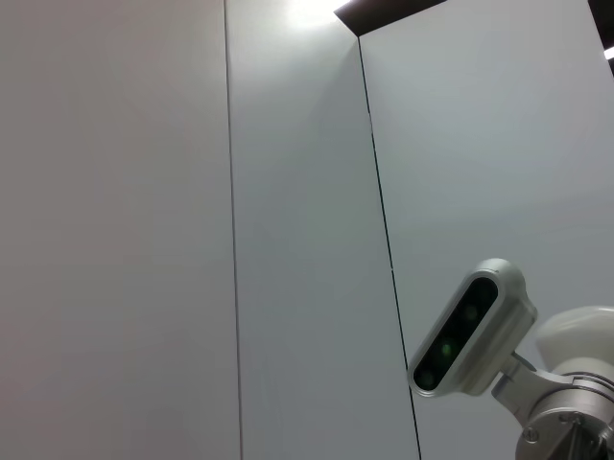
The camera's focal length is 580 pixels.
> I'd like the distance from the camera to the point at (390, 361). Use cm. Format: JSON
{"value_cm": 85.2}
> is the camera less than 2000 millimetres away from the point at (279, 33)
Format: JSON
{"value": true}
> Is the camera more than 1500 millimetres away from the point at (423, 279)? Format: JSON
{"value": false}
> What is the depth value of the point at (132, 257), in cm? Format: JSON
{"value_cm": 51.3}
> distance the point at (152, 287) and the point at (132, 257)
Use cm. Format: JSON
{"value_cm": 3.3}
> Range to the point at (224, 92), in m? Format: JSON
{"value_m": 0.693}
